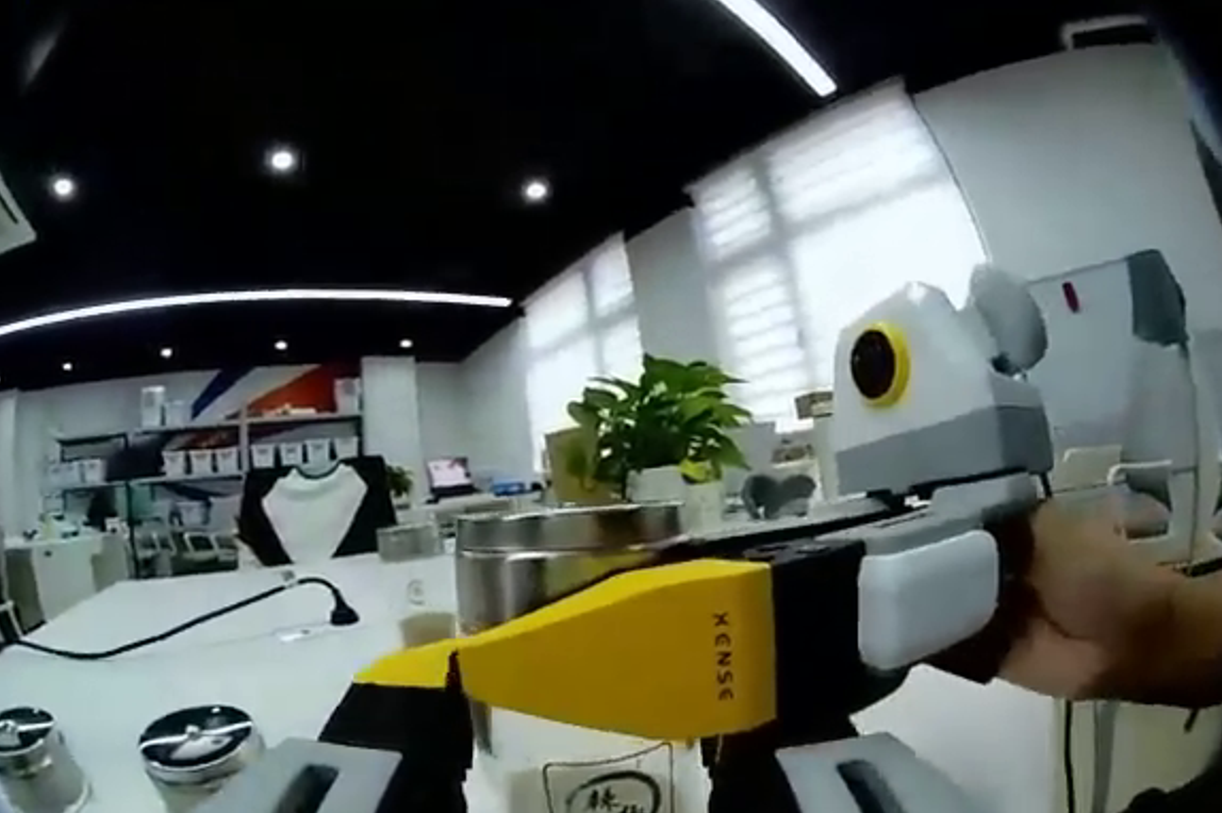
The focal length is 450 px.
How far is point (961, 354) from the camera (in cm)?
8.6
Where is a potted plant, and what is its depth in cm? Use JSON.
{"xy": [656, 441], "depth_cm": 87.6}
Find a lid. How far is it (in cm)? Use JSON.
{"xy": [609, 526], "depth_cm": 8.5}
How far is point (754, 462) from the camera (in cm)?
134.1
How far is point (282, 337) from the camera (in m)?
4.13
